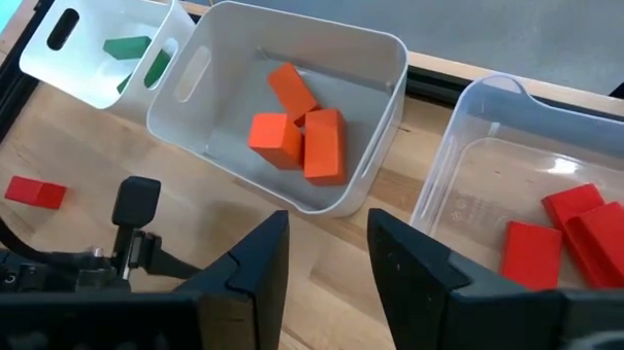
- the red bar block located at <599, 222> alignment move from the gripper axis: right by 17 cm, down by 5 cm
